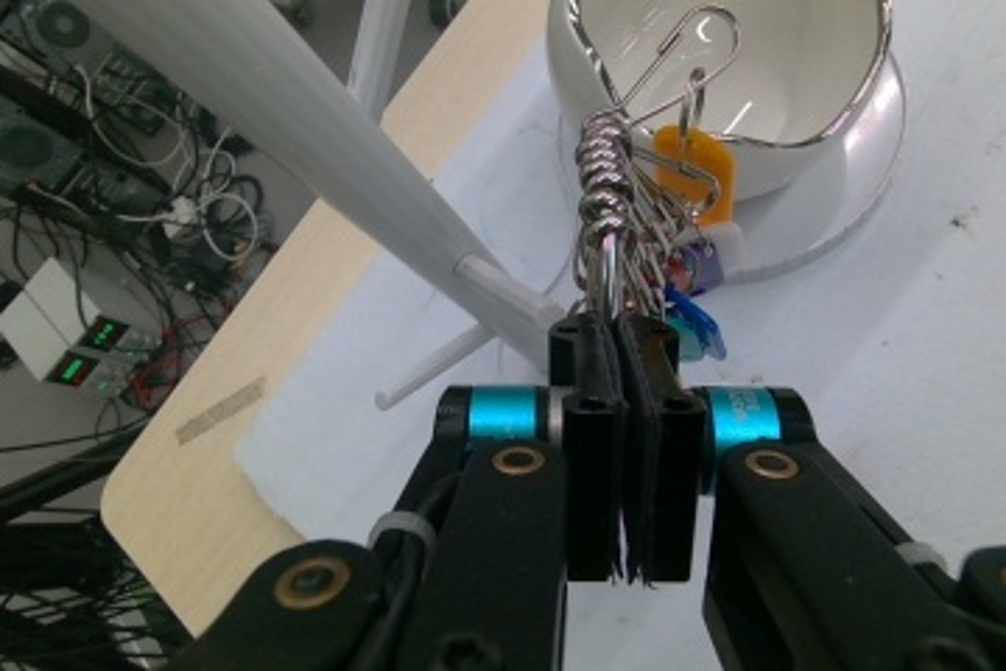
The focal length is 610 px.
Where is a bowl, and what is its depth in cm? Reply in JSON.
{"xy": [786, 96], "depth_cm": 28.8}
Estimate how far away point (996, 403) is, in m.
0.25
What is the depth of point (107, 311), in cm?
111.5
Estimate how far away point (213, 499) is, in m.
0.35
